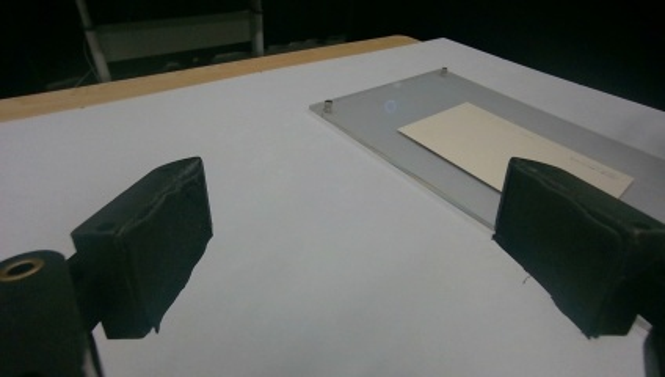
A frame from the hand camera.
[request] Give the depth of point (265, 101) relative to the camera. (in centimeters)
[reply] 37.9cm.
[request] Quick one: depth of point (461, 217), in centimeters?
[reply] 25.8cm.
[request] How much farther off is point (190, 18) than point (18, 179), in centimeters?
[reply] 134.9cm.
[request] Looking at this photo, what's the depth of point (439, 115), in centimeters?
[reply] 38.9cm.
